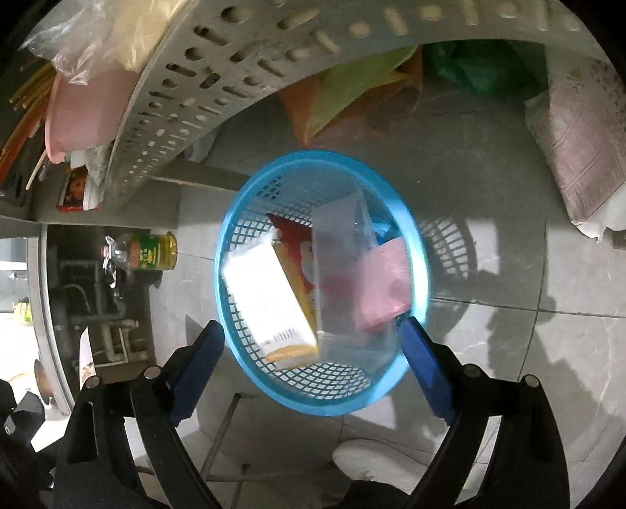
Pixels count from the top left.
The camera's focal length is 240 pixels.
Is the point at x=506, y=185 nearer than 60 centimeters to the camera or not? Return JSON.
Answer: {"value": true}
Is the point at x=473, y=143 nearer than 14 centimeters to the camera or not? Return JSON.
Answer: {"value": false}
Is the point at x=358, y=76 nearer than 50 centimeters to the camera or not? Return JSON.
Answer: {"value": true}
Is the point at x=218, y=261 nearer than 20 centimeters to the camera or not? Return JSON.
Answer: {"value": false}
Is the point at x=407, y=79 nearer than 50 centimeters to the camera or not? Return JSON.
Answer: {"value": true}
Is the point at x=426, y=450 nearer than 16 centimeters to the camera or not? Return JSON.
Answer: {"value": false}
